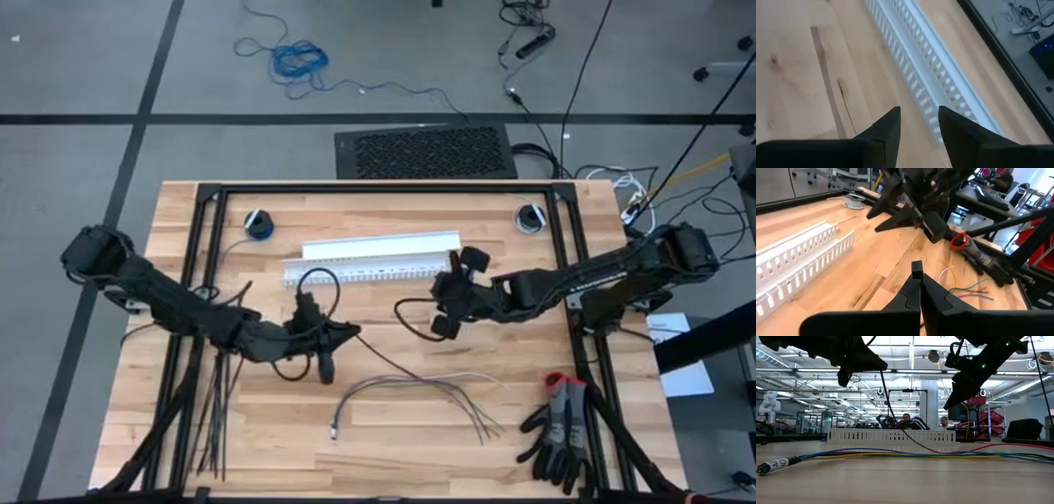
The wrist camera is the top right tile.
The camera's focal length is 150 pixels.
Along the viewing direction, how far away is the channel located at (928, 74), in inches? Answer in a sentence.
In this image, the depth of the channel located at (928, 74) is roughly 10.4 in.
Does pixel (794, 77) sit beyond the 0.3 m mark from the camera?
no
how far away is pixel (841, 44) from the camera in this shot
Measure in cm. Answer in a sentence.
The distance between the lens and pixel (841, 44) is 24.0 cm.
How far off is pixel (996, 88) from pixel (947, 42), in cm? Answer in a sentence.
In the real scene, pixel (947, 42) and pixel (996, 88) are separated by 14.0 cm, point to point.
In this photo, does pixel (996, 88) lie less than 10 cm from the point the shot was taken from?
no
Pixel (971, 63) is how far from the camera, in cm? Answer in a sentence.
Pixel (971, 63) appears at a camera distance of 32.1 cm.
